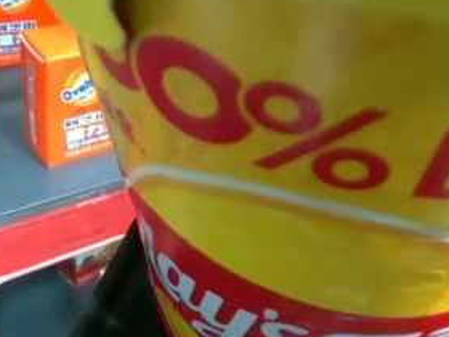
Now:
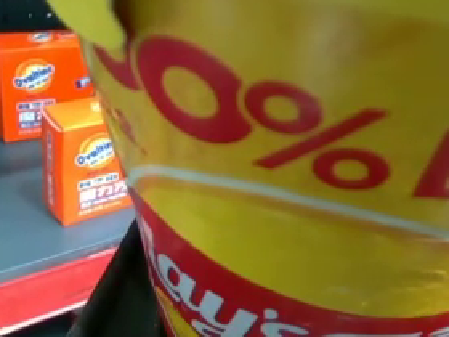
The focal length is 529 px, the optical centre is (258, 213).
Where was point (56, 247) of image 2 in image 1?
[42, 192]
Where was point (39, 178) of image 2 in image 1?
[20, 113]
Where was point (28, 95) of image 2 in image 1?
[4, 15]
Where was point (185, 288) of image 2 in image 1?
on the gripper
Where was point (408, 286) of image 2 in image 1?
on the gripper
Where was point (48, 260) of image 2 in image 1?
[32, 208]
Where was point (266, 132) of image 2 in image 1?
on the gripper
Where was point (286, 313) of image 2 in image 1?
on the gripper
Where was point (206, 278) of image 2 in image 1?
on the gripper
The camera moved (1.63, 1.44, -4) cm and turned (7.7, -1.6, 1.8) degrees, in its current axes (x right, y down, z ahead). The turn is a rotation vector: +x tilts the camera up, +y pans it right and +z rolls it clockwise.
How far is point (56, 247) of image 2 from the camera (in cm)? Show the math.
Match in image 1: (42, 192)
Lens distortion: small
With the camera's turn undone = (42, 192) rotated by (-7.7, 1.6, -1.8) degrees = (59, 270)
Shift in y = 270 - 247 = 23 px
Pixels from centre = 270 - 213 = 57 px
Depth = (focal length * move down - pixels from centre * move ahead) / shift = (529 * 1.44 - 57 * (-4)) / 23 = (761.76 - (-228)) / 23 = 989.76 / 23 = 43.0 cm
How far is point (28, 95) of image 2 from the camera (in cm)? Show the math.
Match in image 1: (4, 15)
Lens distortion: small
With the camera's turn undone = (4, 15) rotated by (-7.7, 1.6, -1.8) degrees = (27, 102)
Shift in y = 102 - 95 = 7 px, too small to triangulate
Depth by eye ~ 50.6 cm
